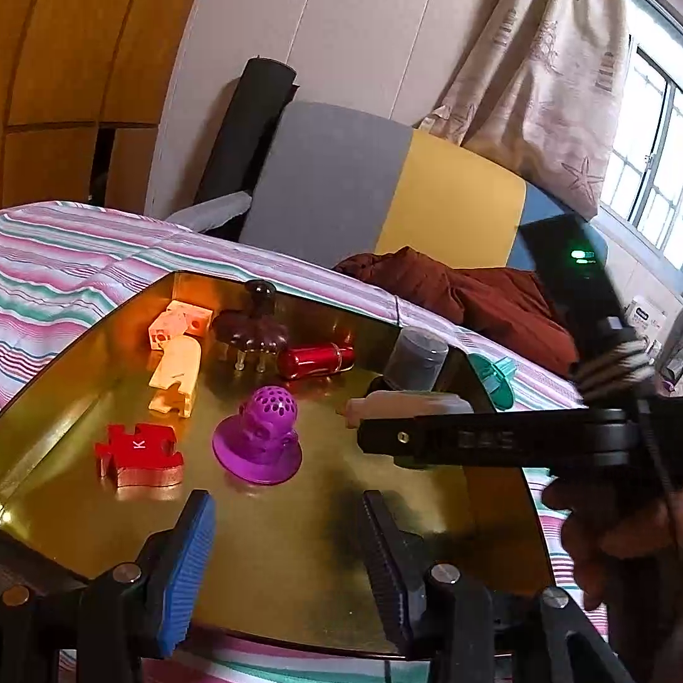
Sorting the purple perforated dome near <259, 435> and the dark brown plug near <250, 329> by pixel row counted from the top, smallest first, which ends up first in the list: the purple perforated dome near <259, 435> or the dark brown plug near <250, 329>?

the dark brown plug

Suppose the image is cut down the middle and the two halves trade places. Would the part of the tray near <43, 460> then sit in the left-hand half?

no

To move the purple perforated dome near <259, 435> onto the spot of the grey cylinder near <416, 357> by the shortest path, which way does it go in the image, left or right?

right

